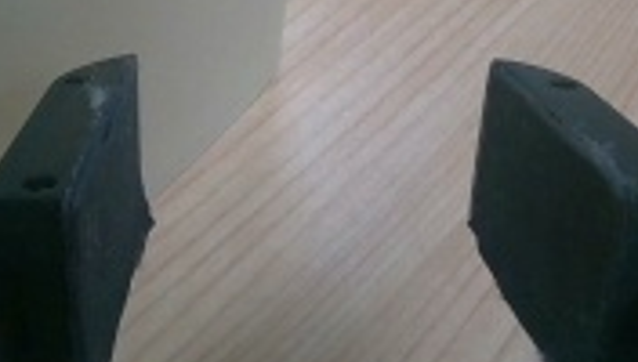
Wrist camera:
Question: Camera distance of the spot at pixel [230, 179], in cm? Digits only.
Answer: 16

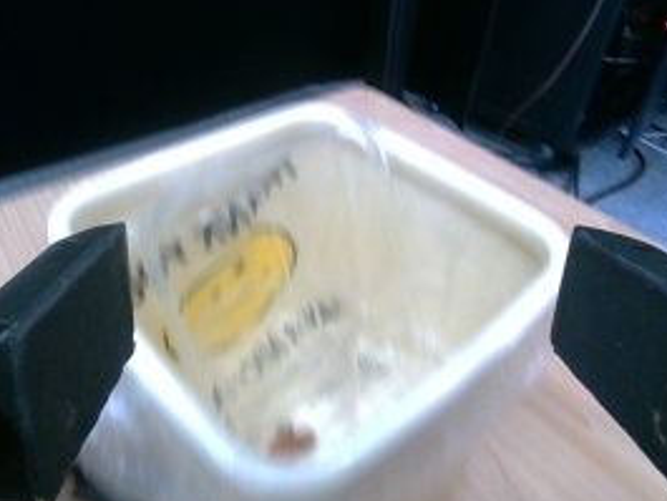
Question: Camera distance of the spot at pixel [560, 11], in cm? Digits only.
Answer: 127

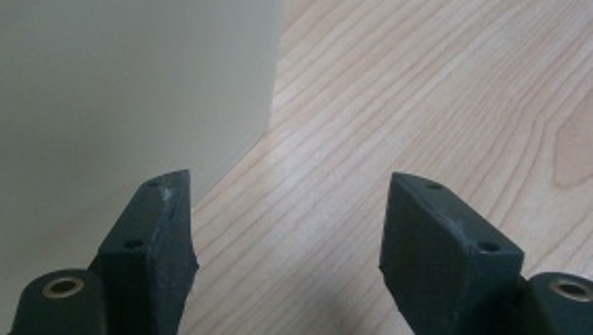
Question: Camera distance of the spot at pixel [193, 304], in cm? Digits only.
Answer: 11

